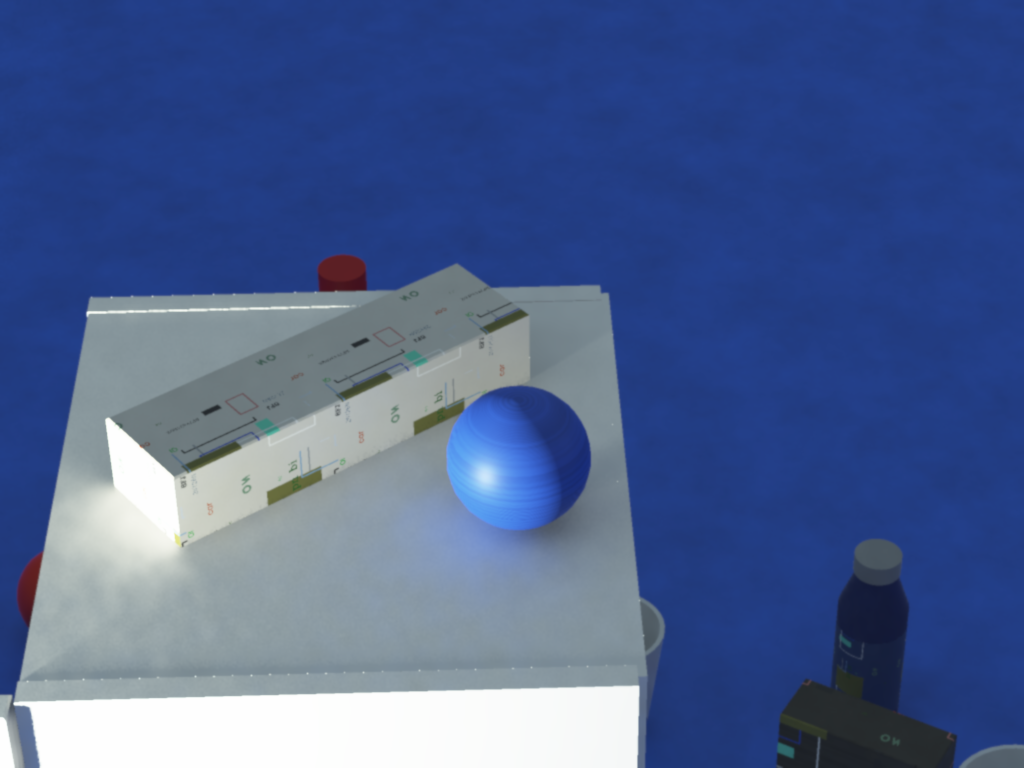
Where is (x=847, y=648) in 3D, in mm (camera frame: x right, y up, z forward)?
(215, -169, 1623)

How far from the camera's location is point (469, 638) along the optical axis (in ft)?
3.129

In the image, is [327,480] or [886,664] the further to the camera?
[886,664]

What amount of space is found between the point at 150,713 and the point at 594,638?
16.7 centimetres

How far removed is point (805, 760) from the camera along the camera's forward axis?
1.443 metres

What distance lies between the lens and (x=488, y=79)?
2358mm

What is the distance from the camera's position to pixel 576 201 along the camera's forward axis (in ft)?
7.175

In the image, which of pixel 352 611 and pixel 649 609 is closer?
pixel 352 611

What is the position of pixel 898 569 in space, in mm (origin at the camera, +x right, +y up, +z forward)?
(243, -117, 1592)

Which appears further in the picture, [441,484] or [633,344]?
[633,344]

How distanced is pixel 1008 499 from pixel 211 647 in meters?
1.022

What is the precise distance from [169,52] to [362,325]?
1.405 meters

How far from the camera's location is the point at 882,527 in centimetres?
183.1

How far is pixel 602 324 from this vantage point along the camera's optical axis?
1.117 meters

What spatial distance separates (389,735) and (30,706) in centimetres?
13.2

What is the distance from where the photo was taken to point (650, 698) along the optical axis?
5.385 feet

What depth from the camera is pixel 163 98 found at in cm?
233.6
